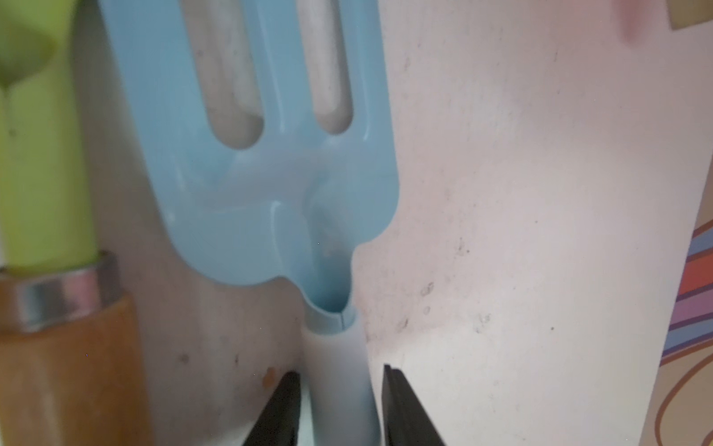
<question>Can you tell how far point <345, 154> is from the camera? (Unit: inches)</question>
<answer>3.2 in.</answer>
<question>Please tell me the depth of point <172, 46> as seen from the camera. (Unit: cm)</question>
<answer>5.8 cm.</answer>
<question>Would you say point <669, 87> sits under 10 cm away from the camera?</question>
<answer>Nope.</answer>
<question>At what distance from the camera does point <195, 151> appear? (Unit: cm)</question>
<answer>6.4 cm.</answer>
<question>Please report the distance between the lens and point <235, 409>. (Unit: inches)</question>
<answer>3.5 in.</answer>
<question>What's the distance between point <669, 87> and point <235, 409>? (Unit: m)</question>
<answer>0.260 m.</answer>
